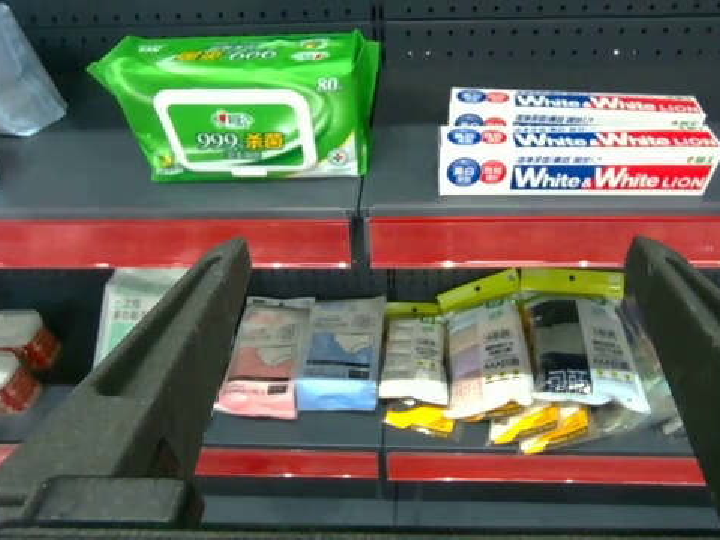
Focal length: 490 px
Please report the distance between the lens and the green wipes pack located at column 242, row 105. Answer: 36.4 cm
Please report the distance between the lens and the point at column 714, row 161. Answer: 35.4 cm
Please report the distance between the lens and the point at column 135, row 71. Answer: 36.1 cm
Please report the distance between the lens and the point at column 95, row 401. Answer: 7.9 cm
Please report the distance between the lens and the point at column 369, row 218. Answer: 37.7 cm
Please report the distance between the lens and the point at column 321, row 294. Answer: 85.0 cm
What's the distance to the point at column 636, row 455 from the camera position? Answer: 65.6 cm
